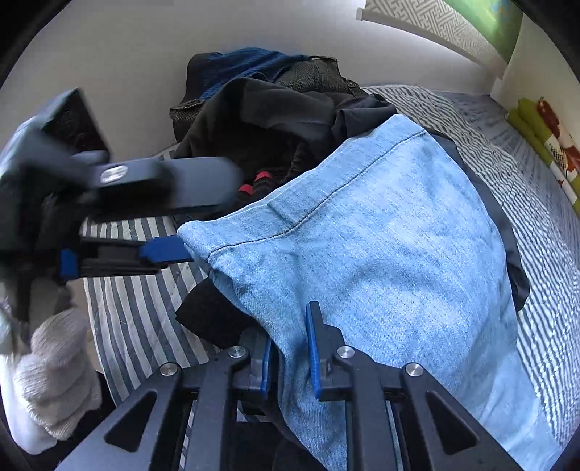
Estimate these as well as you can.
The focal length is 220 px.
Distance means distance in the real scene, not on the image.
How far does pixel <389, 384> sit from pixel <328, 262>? Estimated: 2.9 inches.
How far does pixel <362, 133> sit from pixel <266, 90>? Estimated: 4.2 inches.
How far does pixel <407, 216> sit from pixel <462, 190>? Estimated: 3.1 inches.
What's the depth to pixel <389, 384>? It's roughly 2.4 inches from the lens.
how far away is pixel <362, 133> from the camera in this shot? 6.4 inches, roughly.
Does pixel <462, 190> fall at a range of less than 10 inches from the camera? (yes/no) yes
